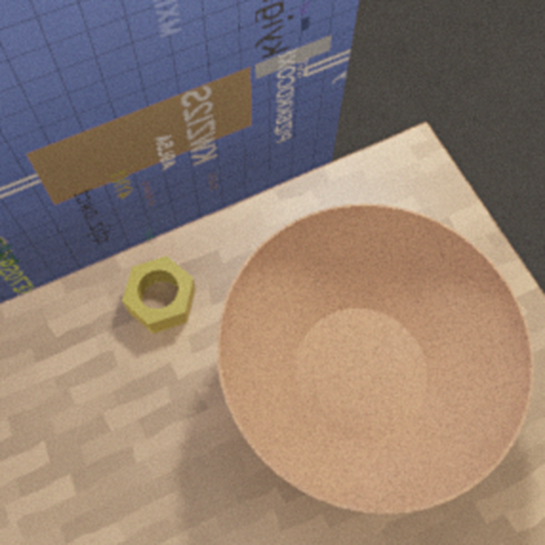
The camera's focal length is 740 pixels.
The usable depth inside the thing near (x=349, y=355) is 5.9 cm.
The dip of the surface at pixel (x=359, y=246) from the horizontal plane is 54°.
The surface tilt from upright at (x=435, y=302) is 43°.
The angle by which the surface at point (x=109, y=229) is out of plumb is 0°.
